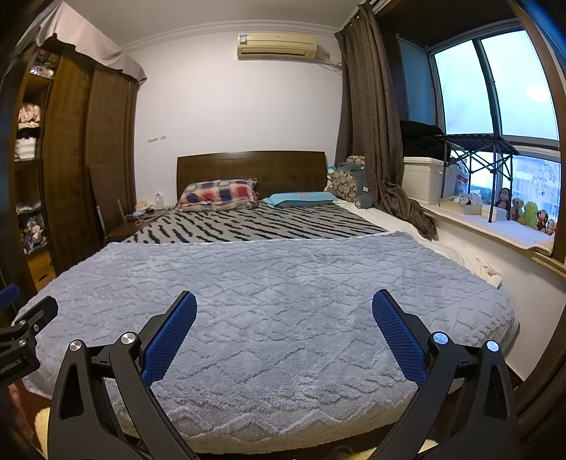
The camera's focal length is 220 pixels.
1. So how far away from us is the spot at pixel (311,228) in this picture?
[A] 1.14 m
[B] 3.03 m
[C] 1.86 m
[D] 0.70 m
A
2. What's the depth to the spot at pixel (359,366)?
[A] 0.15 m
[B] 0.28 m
B
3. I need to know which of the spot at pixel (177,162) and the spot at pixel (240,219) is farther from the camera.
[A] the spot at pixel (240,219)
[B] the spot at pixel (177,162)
B
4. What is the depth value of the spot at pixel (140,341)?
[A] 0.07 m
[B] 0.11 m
A
